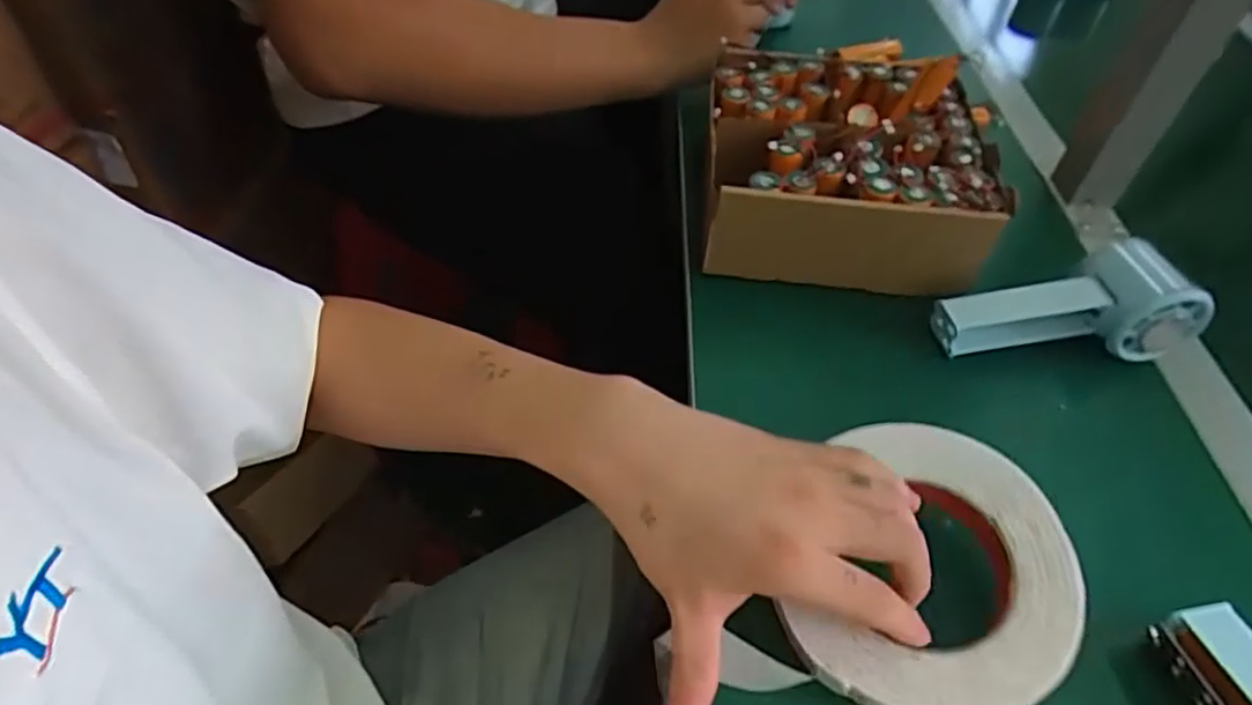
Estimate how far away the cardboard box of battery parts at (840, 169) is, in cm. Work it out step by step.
Edges: (703, 198), (1016, 198)
Real size ≈ 23.0 cm
Size in pixels = 1016 - 703 = 313 px
Focal length ≈ 710 px
Depth = focal length × real size / size in pixels = 710 × 23.0 / 313 = 52.2 cm
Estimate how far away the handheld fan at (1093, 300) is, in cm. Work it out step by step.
Edges: (950, 357), (1187, 278)
Real size ≈ 15.7 cm
Size in pixels = √((1187 - 950)² + (357 - 278)²) = 250 px
Depth = focal length × real size / size in pixels = 710 × 15.7 / 250 = 44.6 cm
